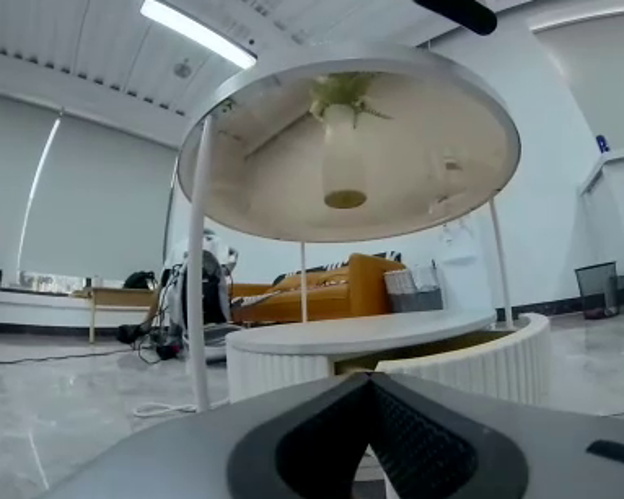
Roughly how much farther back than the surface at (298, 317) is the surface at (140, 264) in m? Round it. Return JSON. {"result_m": 1.1}
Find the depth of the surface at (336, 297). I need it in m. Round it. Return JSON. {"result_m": 1.5}
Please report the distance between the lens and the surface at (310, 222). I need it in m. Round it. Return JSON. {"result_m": 0.6}
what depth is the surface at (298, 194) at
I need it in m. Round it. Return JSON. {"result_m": 0.4}
